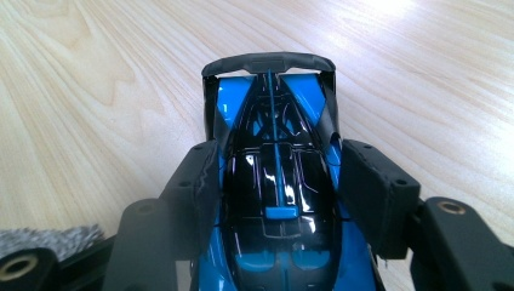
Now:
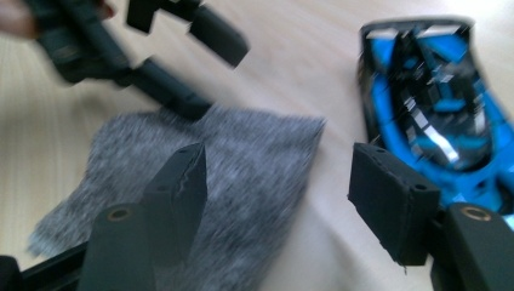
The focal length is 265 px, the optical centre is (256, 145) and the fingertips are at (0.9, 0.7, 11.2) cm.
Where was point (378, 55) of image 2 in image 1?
[222, 112]
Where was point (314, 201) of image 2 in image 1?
out of view
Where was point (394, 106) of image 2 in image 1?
[223, 203]
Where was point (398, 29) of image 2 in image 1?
[251, 73]
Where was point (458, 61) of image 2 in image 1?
[316, 118]
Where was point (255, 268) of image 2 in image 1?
out of view
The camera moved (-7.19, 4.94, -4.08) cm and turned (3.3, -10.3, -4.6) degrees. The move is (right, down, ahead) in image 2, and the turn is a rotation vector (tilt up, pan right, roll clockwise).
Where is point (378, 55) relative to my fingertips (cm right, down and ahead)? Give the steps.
Match in image 1: (222, 112)
Lens distortion: small
Corrected for the turn = (222, 112) rotated by (-3.3, 10.3, 4.6) degrees = (272, 127)
Disparity in x = 272 − 378 = -106 px
Pixels from centre = 272 − 256 = 16 px
Depth = (focal length × move right − pixels from centre × move ahead) / disparity = (265 × (-7.19) − 16 × (-4.08)) / (-106) = (-1905.35 − (-65.28)) / (-106) = -1840.07 / (-106) = 17.4 cm
Right of the camera = (x − centre x) × depth / focal length = (378 − 256) × 17.4 / 265 = 8.0 cm
Down from the camera = (y − centre y) × depth / focal length = (55 − 145) × 17.4 / 265 = -5.9 cm
From the fingertips = (right, down, depth) − fingertips = (8.0, -5.9, 17.4) − (0.9, 0.7, 11.2) = (7.1, -6.6, 6.2) cm
Between the fingers? no
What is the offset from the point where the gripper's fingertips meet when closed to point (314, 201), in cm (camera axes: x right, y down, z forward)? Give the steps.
Match in image 1: out of view, so can't triangulate
Depth ≈ 14.5 cm
Right of the camera = (x − centre x) × depth / focal length = (314 − 256) × 14.5 / 265 = 3.2 cm
Down from the camera = (y − centre y) × depth / focal length = (201 − 145) × 14.5 / 265 = 3.1 cm
From the fingertips = (right, down, depth) − fingertips = (3.2, 3.1, 14.5) − (0.9, 0.7, 11.2) = (2.3, 2.4, 3.3) cm
Between the fingers? no
